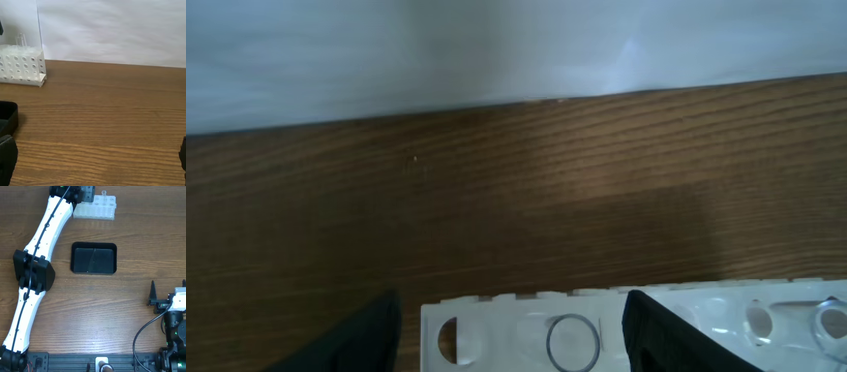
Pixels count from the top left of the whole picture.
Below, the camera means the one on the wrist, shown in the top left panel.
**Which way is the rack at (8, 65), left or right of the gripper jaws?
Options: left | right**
left

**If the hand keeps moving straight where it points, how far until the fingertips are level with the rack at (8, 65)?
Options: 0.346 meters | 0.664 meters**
0.346 meters

